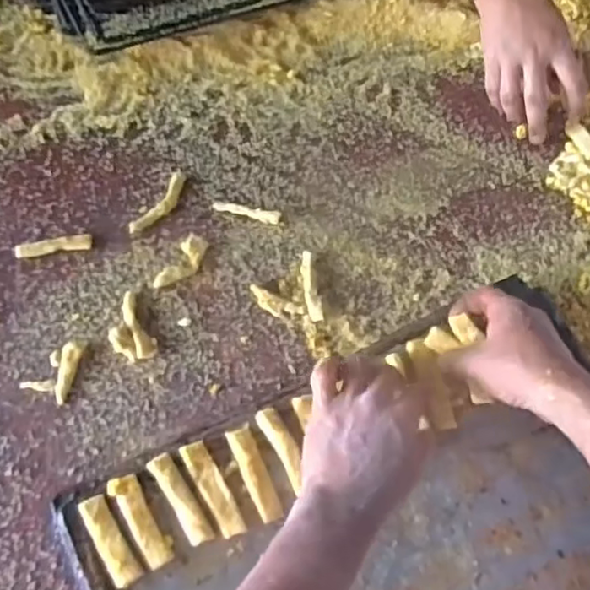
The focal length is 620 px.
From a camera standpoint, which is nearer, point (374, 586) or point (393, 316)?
point (374, 586)

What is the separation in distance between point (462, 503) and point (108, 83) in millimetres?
583

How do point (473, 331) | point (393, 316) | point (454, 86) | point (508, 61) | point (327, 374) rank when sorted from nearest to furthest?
point (327, 374)
point (473, 331)
point (393, 316)
point (508, 61)
point (454, 86)

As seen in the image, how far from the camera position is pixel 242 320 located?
583mm

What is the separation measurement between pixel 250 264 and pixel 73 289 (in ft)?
0.542

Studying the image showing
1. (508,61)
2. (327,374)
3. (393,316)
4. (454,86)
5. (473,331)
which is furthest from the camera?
(454,86)

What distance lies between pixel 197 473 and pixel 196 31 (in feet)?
1.710

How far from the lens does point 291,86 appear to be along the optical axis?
0.727 m

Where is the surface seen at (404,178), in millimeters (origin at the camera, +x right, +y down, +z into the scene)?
(120, -126, 664)

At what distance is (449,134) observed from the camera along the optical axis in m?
0.698

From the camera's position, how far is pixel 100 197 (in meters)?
0.650

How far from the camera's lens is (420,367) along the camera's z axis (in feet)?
1.735

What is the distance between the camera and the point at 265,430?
0.503m

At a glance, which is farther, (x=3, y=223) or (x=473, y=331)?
(x=3, y=223)

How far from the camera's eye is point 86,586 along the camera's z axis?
0.458 metres

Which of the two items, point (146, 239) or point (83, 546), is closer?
point (83, 546)

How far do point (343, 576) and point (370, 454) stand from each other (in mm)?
79

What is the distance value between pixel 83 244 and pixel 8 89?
0.782ft

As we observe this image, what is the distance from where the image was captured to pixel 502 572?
1.517 feet

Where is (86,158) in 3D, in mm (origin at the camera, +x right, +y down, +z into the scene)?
(-219, -145, 674)

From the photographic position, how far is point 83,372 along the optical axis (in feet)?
1.820

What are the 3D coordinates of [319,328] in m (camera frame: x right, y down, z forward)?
(0.024, 0.031, 0.576)

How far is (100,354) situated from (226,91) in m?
0.341
